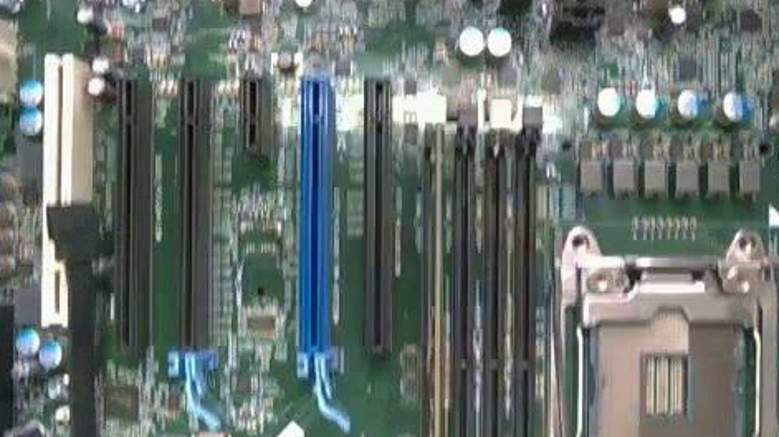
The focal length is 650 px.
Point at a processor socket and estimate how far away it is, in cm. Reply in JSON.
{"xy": [675, 333], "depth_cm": 21.4}
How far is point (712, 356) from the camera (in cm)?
21.4
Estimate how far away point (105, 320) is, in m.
0.219
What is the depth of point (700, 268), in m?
0.214
